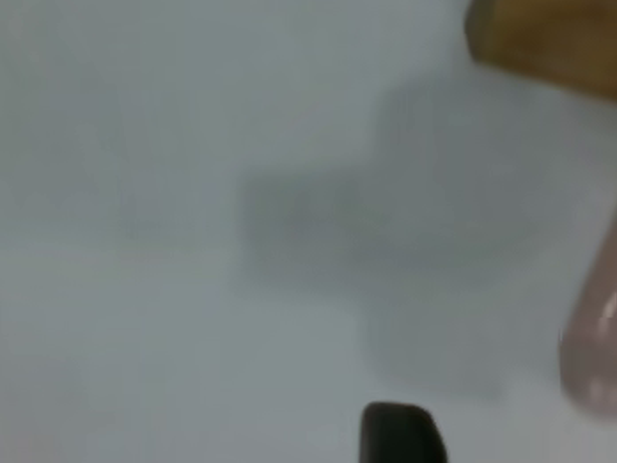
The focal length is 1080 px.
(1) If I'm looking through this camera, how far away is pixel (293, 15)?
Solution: about 18.3 centimeters
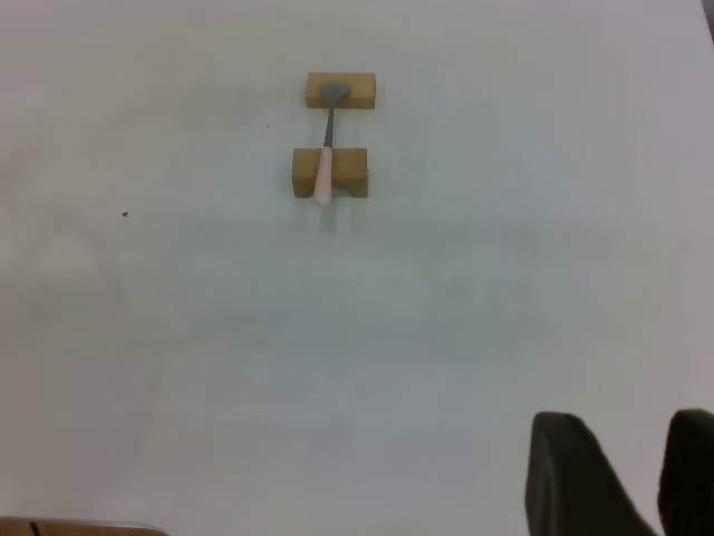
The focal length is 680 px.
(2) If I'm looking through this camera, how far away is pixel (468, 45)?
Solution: about 64.9 centimeters
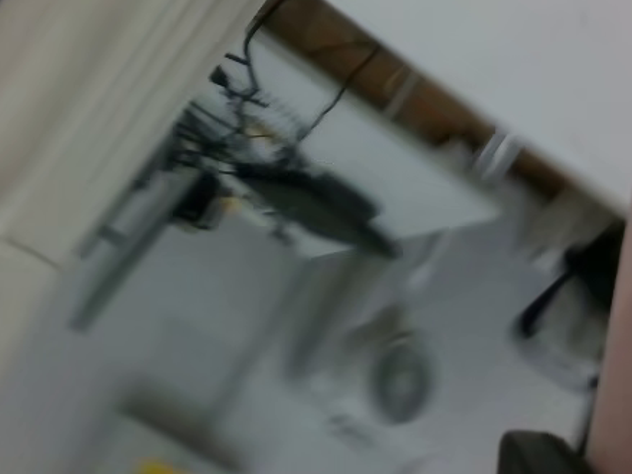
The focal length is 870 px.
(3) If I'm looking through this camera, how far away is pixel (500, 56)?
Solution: about 66.5 centimeters
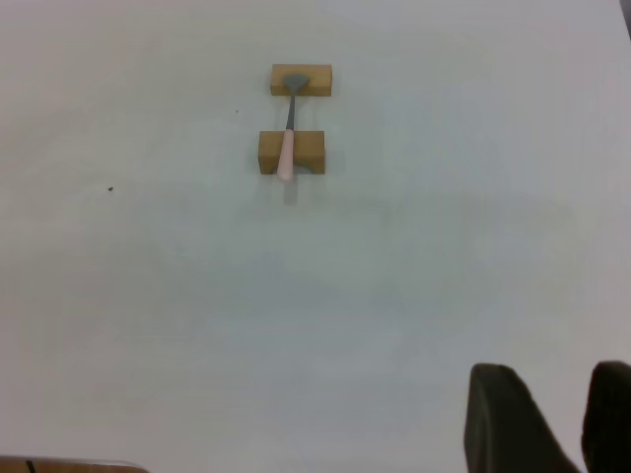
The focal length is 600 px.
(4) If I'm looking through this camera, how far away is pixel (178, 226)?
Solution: about 54.3 centimeters
